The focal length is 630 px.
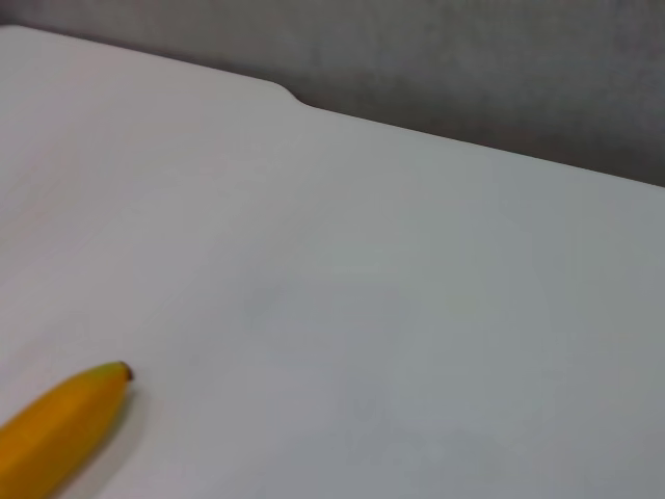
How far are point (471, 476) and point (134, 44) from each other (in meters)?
0.588

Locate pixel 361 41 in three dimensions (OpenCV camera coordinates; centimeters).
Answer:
(1.9, -18.3, 55.2)

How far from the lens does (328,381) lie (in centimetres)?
35.5

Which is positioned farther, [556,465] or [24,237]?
[24,237]

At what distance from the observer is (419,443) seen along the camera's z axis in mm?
323

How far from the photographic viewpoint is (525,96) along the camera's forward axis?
0.515m

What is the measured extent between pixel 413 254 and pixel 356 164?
11.9 cm

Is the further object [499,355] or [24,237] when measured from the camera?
[24,237]

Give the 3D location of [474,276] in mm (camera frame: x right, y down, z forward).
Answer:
(88, 16, 413)

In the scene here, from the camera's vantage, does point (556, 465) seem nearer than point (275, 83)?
Yes

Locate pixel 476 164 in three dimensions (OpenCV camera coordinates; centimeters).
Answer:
(11.0, -6.9, 50.7)

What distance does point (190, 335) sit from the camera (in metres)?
0.387

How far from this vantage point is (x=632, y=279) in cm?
40.3

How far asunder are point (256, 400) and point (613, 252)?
254 millimetres

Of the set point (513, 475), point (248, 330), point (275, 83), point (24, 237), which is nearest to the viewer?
point (513, 475)

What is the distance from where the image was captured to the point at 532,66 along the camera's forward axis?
1.621 ft

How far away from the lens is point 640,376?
347mm

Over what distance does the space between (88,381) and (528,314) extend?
0.255 metres

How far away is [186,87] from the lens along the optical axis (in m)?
0.636

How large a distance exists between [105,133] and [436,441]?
418 millimetres

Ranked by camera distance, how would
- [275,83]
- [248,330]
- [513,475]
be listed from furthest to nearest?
[275,83] > [248,330] > [513,475]

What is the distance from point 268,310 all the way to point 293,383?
61 mm

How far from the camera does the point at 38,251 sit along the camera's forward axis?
455mm
